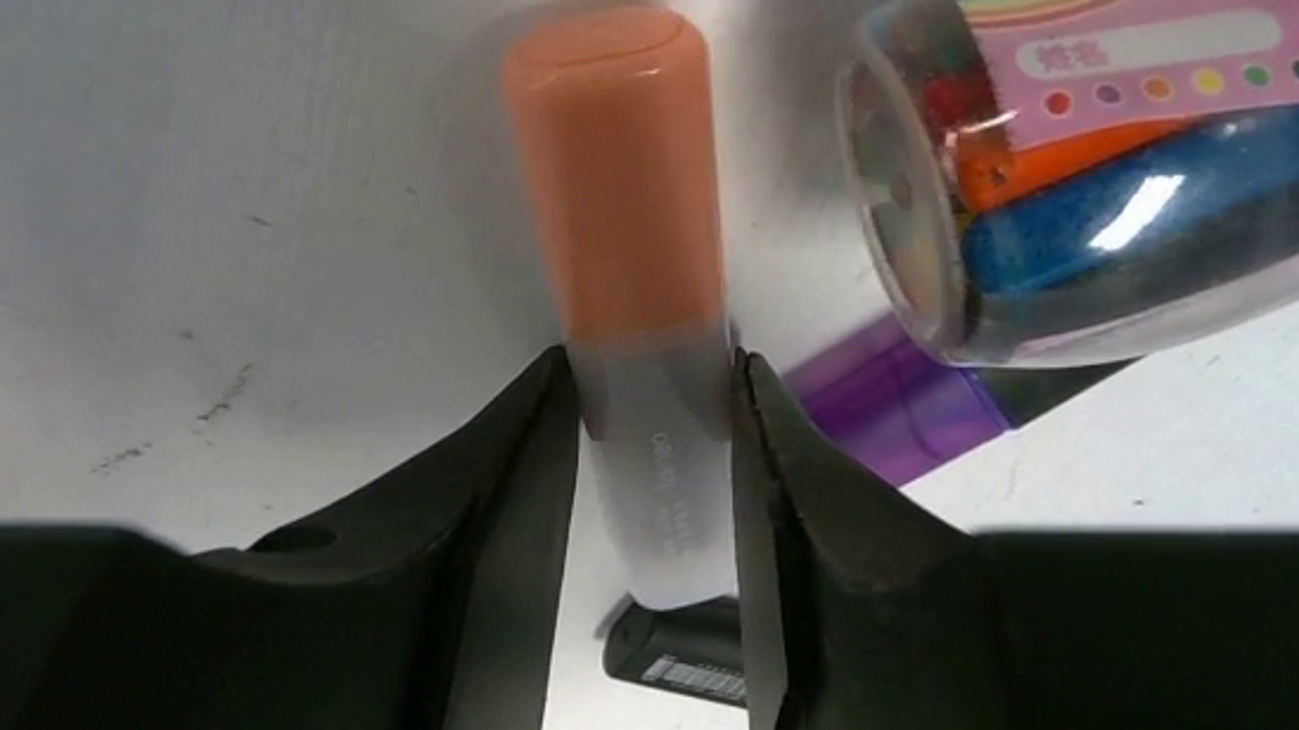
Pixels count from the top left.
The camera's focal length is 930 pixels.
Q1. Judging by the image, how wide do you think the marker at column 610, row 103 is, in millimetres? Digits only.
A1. 23

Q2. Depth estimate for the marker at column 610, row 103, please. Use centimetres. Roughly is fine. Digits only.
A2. 11

